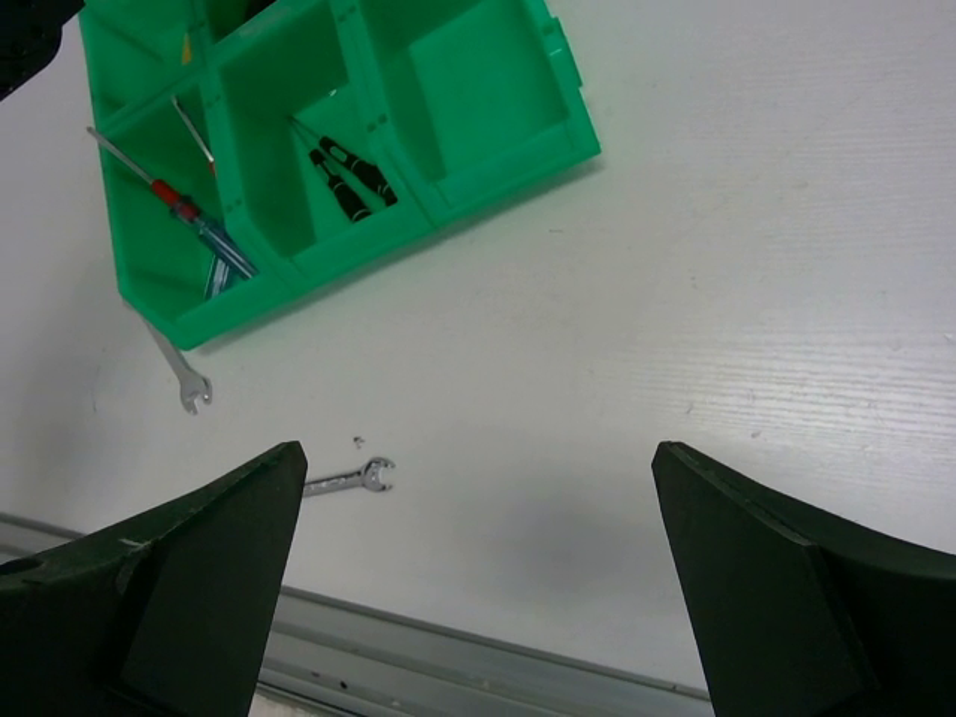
Right now, the wrench at pixel [366, 478] is 29.6 centimetres from the gripper tips.
The Euclidean distance from the gripper fingertips to the green tray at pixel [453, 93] is 36.7 centimetres.
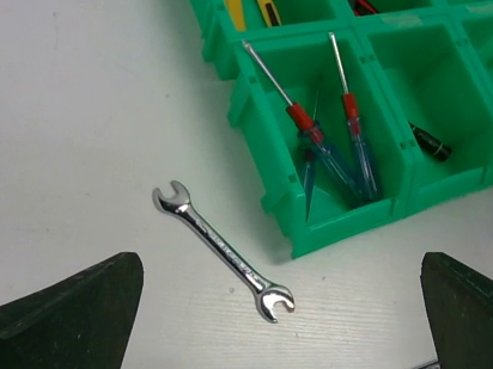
Right now, the wrench at pixel [269, 294] is 26.5 centimetres from the gripper tips.
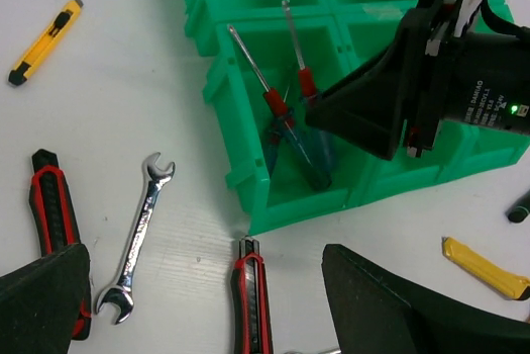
Right now, the wrench at pixel [117, 294] is 21.3 centimetres from the gripper tips.
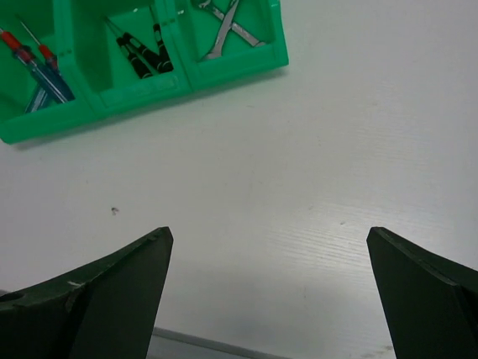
Right now, the green tray at pixel [64, 13] is 39.4 centimetres from the gripper tips.
